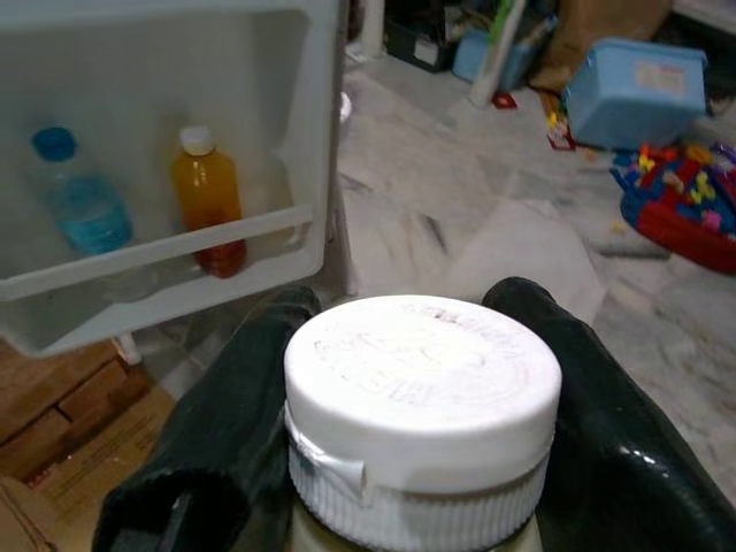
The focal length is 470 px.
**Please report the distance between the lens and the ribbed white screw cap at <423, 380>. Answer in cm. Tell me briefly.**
Depth: 5.9 cm.

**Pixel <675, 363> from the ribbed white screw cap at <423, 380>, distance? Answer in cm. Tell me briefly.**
It comes to 107.2 cm.

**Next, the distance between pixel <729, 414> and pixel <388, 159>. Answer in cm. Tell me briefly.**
It's about 89.7 cm.

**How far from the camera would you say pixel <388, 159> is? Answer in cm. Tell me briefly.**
That's 117.0 cm.

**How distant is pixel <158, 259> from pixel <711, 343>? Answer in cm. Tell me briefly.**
It comes to 106.8 cm.

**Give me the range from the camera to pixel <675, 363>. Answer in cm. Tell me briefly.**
92.1 cm or so.

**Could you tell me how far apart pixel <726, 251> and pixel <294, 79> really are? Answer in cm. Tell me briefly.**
My estimate is 109.6 cm.

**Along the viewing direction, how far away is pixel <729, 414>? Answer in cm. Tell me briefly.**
Pixel <729, 414> sits about 87.6 cm away.

